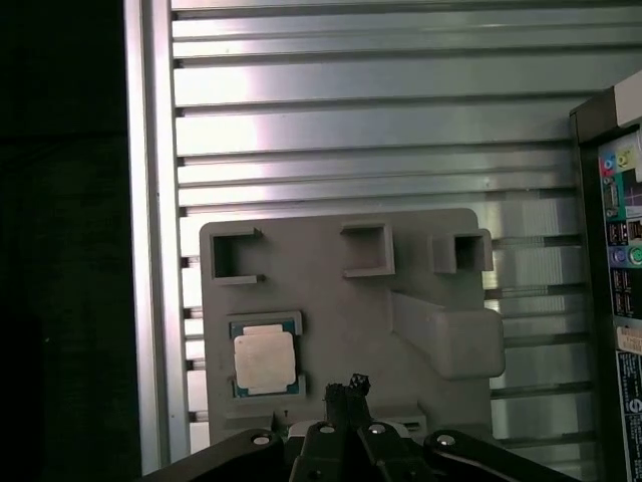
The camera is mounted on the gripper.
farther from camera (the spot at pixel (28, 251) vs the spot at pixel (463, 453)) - the spot at pixel (28, 251)
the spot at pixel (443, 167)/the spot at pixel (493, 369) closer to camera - the spot at pixel (493, 369)
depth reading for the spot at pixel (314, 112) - 0.32 m
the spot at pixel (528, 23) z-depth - 0.33 m
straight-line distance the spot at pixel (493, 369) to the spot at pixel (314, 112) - 0.23 m
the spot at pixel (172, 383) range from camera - 0.31 m
